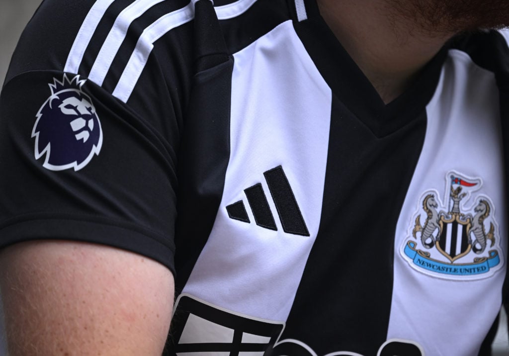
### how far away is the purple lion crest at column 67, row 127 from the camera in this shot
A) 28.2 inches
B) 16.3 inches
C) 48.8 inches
A

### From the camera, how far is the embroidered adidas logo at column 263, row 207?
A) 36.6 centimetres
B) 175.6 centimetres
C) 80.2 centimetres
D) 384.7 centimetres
C

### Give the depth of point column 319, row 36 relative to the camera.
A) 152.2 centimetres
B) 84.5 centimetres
B

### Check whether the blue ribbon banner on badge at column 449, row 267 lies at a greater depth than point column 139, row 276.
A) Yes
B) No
A

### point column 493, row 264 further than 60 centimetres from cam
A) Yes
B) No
A

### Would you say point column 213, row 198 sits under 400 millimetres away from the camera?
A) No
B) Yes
A

